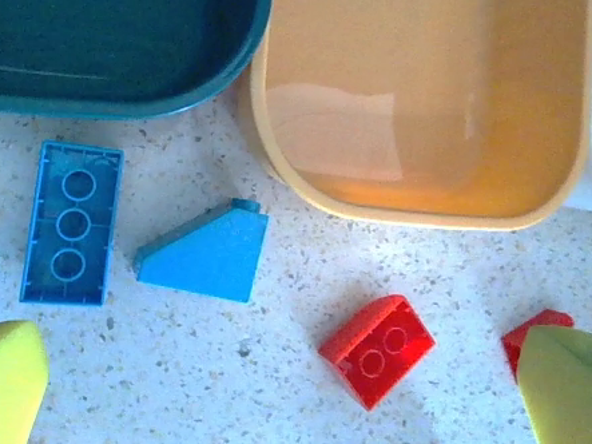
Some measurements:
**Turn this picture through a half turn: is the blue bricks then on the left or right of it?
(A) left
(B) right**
B

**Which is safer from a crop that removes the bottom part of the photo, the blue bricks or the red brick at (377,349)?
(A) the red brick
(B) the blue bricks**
B

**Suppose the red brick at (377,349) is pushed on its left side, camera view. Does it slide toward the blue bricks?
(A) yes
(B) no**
B

